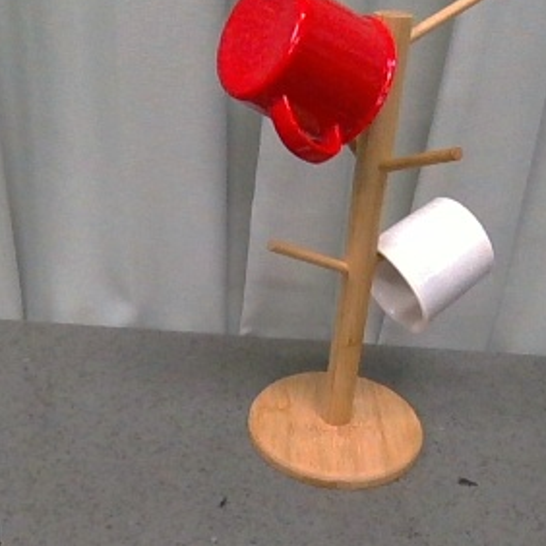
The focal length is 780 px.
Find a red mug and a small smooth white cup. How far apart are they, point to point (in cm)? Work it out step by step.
Red mug: at (303, 57), depth ≈ 37.5 cm
Small smooth white cup: at (434, 252), depth ≈ 49.8 cm
Gap across the image ≈ 12.0 cm
Depth gap = 49.8 − 37.5 = 12.3 cm
Total distance = √(gap across the image² + depth gap²) = √(12.0² + 12.3²) = 17.2 cm
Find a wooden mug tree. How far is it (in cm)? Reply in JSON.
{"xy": [328, 426], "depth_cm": 57.0}
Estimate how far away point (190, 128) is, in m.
0.598
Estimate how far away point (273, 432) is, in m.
0.563
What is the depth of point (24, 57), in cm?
59.4
